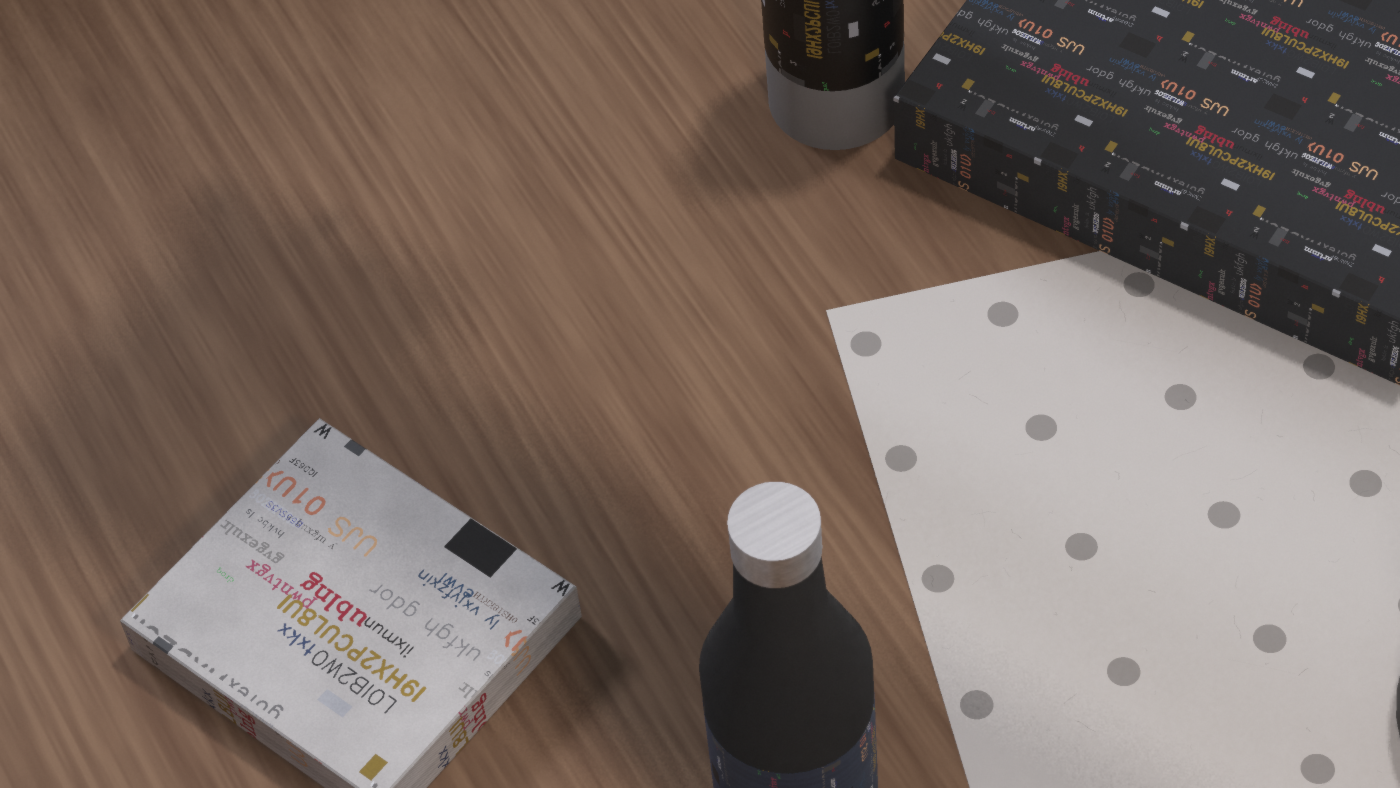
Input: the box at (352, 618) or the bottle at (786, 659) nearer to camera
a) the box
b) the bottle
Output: b
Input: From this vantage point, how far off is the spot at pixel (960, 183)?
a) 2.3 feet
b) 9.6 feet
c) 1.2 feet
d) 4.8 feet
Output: d
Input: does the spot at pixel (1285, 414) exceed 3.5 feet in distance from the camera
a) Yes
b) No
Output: a
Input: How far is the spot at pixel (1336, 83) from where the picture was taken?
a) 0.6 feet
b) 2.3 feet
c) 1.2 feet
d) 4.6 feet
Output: d
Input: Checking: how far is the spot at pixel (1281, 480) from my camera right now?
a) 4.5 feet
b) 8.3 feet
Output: a
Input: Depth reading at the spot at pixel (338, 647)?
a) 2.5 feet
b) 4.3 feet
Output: b
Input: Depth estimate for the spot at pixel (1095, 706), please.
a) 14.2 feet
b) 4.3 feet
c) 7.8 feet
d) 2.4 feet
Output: b
